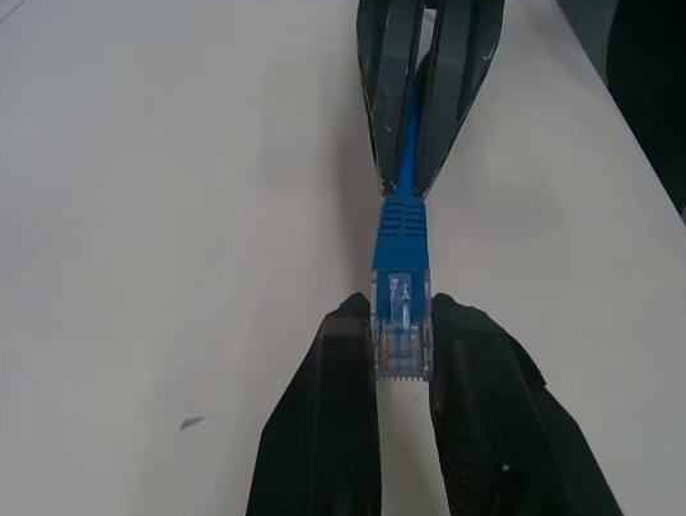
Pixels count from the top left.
closer to viewer the spot at (138, 468) vs the spot at (204, 358) = The spot at (138, 468)
closer to viewer the spot at (495, 435) vs the spot at (186, 510) = The spot at (495, 435)
closer to viewer the spot at (262, 87) vs the spot at (228, 356) = The spot at (228, 356)
